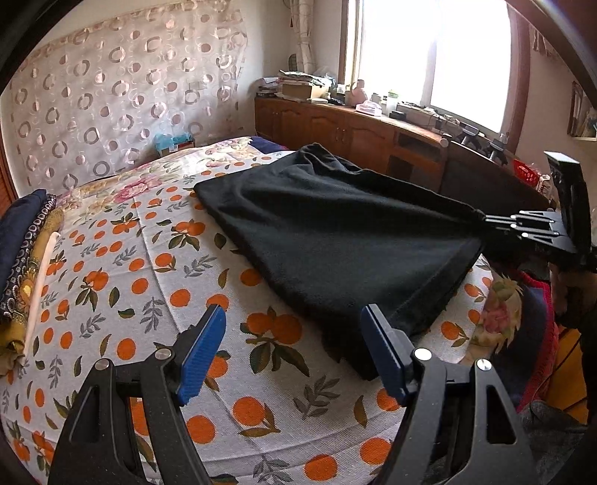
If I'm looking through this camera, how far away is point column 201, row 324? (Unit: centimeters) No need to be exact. Approx. 9 cm.
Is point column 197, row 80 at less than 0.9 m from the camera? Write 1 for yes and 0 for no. 0
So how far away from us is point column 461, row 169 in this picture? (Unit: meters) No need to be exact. Approx. 0.54 m.
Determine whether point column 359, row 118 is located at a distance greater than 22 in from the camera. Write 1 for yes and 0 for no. 1
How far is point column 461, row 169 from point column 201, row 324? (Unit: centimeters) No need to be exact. Approx. 78 cm.
